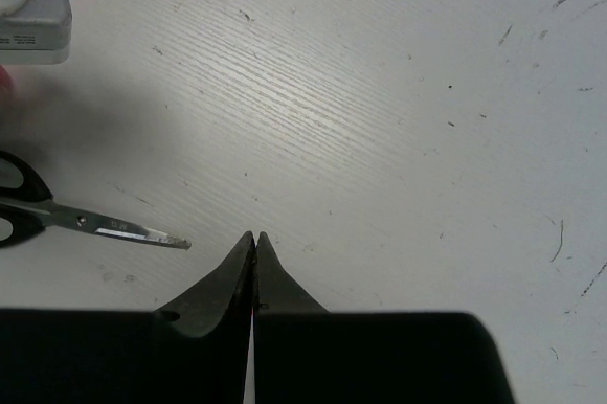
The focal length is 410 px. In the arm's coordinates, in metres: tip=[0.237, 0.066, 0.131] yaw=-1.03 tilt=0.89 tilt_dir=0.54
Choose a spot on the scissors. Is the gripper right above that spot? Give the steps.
Scissors: pixel (37, 216)
Spot straight below the gripper: (261, 221)
Gap right in the picture ≈ -0.146 m
Gap up in the picture ≈ 0.002 m
Picture right, in the arm's axes = (cos(yaw), sin(yaw)) = (cos(-1.03), sin(-1.03)) = (0.515, -0.857)
Picture up, in the arm's axes = (-sin(yaw), cos(yaw)) = (0.857, 0.515)
Move = gap right × picture right + gap up × picture up = -0.146 × (0.515, -0.857) + 0.002 × (0.857, 0.515) = (-0.073, 0.126) m
New position = tip + move = (0.237, 0.066) + (-0.073, 0.126) = (0.164, 0.192) m
Length of the move = √((-0.073)² + 0.126²) = 0.146 m
Lined up (within 0.02 m)? 0.146 ≥ 0.02, so no
